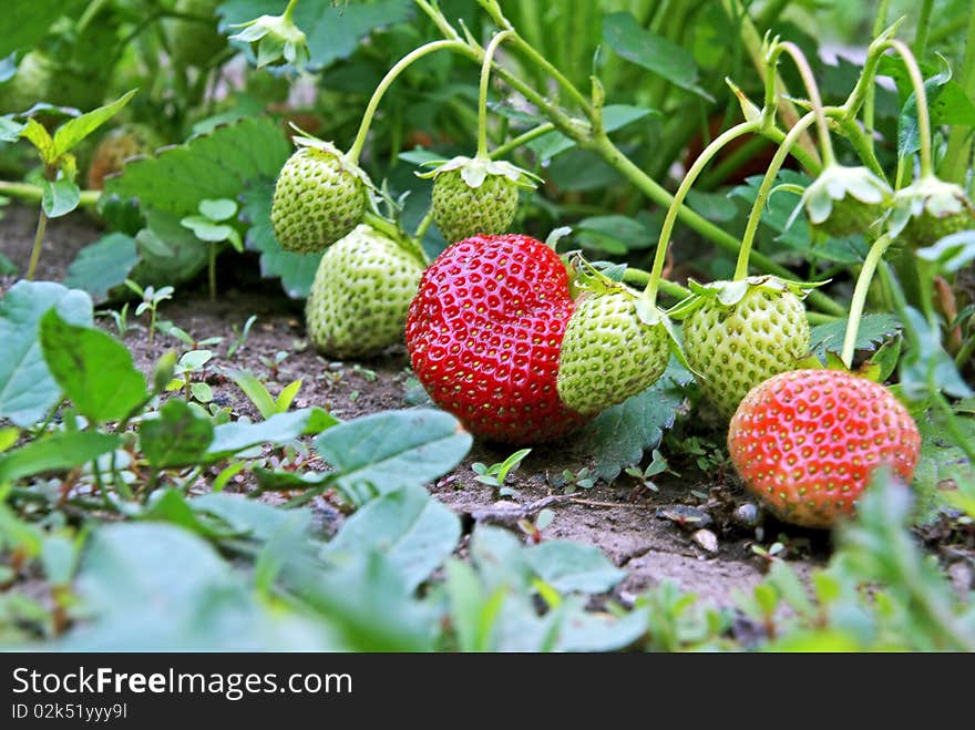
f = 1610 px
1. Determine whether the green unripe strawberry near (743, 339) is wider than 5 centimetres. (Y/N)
N
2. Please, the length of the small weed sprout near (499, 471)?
approximately 1.1 centimetres
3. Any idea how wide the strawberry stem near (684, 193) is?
approximately 0.2 centimetres
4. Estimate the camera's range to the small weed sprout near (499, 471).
approximately 29.9 centimetres
